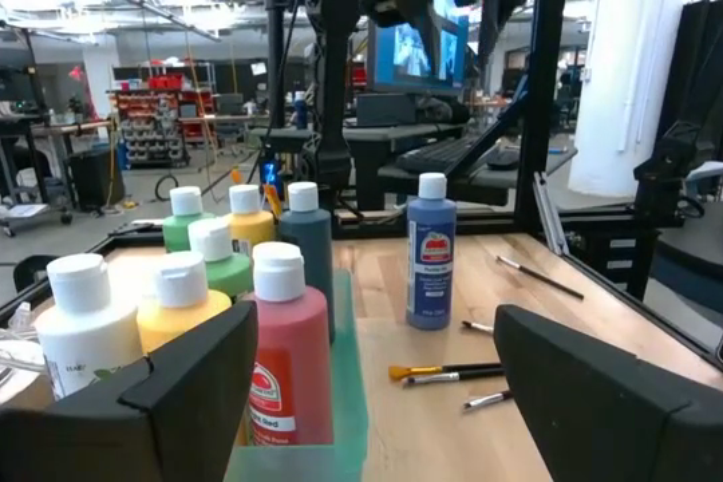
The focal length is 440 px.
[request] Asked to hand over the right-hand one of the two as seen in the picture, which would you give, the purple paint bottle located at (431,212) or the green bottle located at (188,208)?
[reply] the purple paint bottle
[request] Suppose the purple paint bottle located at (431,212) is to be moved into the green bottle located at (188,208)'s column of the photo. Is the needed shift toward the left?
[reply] yes
